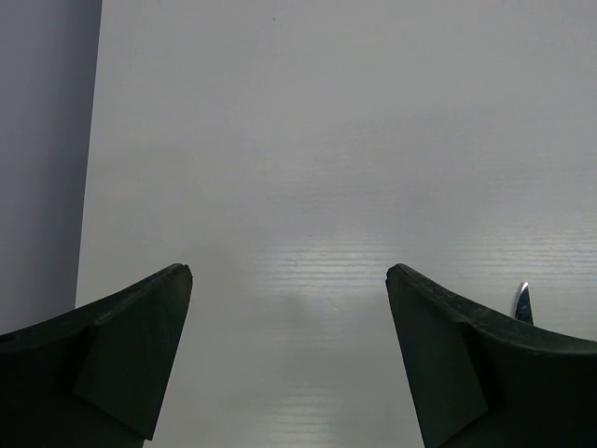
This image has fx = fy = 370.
The silver knife at (522, 302) or pixel (50, 249): which one is farther away from the camera? Answer: Pixel (50, 249).
Let me check the distance from pixel (50, 249) to the silver knife at (522, 302). In cm, please. Answer: ~34.9 cm.
Can you tell how far pixel (396, 373) is from the camera, in cm? Answer: ~23.4 cm.
